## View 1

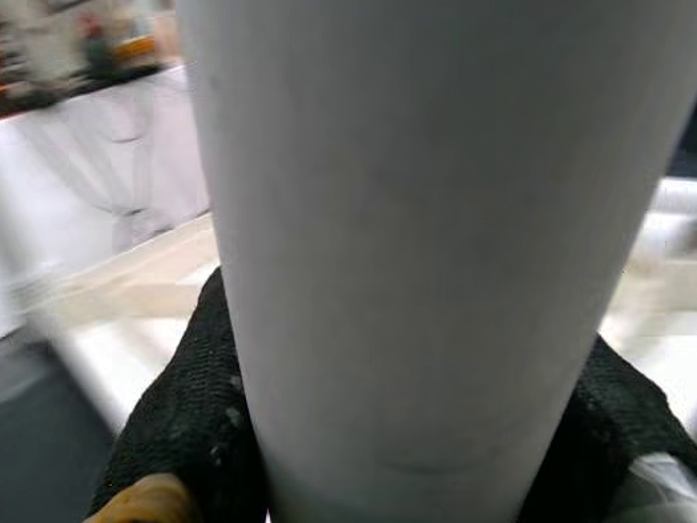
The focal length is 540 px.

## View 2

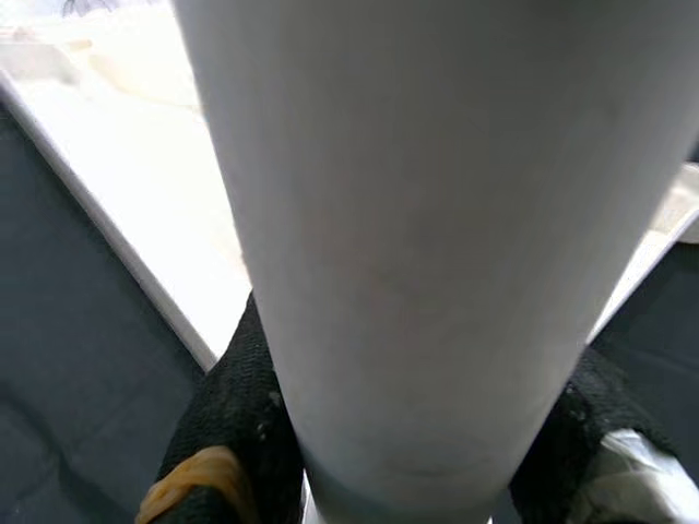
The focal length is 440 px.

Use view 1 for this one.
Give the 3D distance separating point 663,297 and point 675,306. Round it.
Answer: 1 centimeter
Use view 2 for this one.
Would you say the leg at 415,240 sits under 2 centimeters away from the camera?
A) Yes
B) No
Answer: B
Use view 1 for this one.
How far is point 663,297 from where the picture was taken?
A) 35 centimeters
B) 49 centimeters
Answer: A
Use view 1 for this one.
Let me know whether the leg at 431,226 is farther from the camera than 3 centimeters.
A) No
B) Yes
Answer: B
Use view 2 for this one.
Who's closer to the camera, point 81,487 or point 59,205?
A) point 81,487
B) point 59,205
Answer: A
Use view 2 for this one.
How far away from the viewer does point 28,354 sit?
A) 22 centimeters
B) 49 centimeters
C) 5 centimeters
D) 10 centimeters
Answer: A
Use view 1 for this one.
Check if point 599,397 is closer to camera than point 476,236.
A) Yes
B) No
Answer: B
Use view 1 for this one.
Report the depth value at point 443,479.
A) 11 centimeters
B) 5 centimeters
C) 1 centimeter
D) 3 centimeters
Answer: B
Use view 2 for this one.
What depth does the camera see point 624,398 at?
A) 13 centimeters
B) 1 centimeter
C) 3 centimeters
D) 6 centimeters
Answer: D
